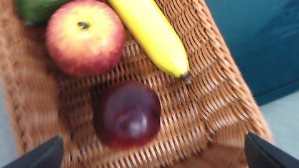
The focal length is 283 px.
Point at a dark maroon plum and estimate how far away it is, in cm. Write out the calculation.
Position in the image: (128, 115)
Endpoints: (127, 80), (127, 149)
Size in the image = 149 - 80 = 69 px
True size ≈ 5.7 cm
Depth = focal length · true size / size in the image = 283 · 5.7 / 69 = 23.4 cm
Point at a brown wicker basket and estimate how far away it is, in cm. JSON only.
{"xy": [212, 130], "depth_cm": 29.0}
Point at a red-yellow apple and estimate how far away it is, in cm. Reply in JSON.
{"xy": [84, 36], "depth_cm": 23.9}
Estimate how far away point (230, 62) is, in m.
0.26
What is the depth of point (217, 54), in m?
0.27
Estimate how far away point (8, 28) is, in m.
0.26
